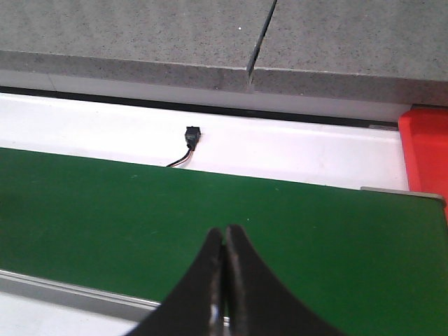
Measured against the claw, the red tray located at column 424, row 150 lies right.
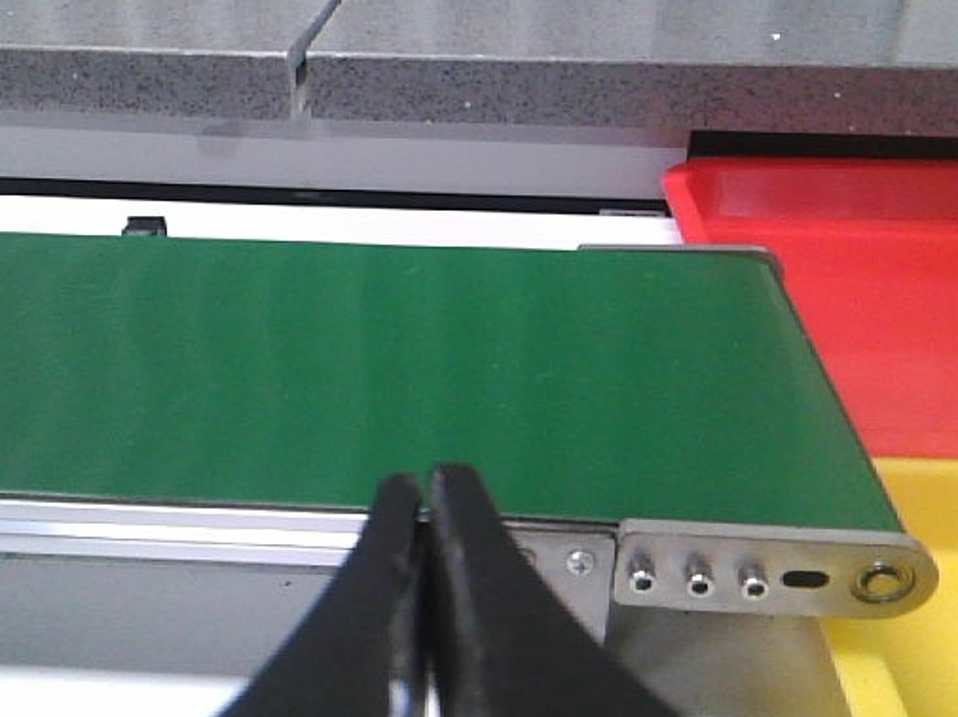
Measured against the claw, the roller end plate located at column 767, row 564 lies right.
